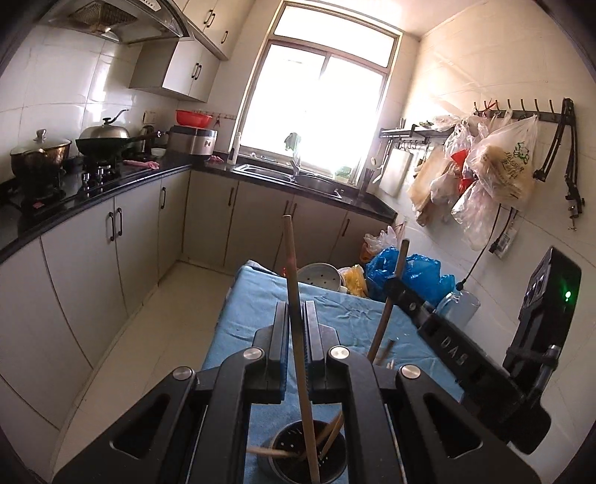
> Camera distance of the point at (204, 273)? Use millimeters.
1583 millimeters.
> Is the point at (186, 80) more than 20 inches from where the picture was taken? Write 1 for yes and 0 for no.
1
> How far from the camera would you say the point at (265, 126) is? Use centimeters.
177.7 centimeters.
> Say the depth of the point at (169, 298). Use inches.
49.4 inches.
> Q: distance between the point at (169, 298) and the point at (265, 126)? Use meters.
1.567 meters.
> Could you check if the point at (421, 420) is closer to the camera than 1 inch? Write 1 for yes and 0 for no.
0
